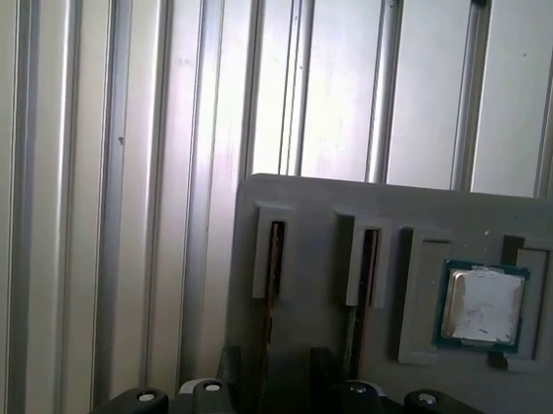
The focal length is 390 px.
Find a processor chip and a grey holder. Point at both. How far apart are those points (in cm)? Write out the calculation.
Processor chip: at (482, 304), depth ≈ 15.9 cm
Grey holder: at (327, 209), depth ≈ 16.6 cm
Difference across the image ≈ 7.4 cm
Depth difference = 16.6 - 15.9 = 0.7 cm
Straight-line distance = sqrt(difference across the image^2 + depth difference^2) = sqrt(7.4^2 + 0.7^2) = 7.4 cm
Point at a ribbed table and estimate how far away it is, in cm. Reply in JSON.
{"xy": [53, 196], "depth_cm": 17.3}
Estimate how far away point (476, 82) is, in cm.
17.2
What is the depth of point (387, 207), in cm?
16.6
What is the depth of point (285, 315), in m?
0.17
